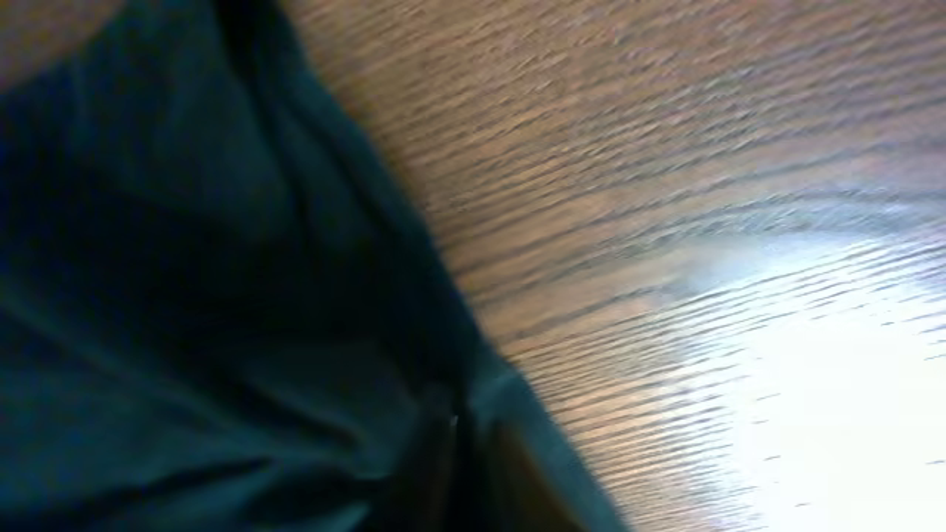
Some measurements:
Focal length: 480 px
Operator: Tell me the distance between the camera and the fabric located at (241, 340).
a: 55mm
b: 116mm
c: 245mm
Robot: b
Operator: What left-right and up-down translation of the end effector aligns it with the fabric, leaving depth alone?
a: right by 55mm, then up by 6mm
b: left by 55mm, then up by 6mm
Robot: b
